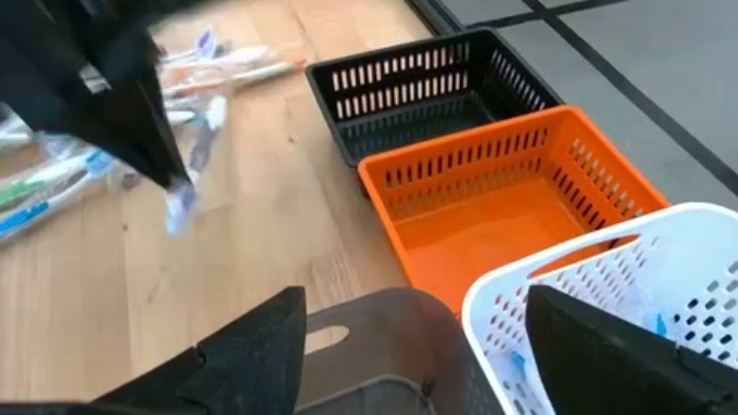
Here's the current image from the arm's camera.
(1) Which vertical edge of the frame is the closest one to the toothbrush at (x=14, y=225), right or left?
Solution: left
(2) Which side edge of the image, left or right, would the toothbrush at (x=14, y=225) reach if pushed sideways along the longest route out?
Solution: right
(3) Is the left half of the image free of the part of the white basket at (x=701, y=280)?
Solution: yes
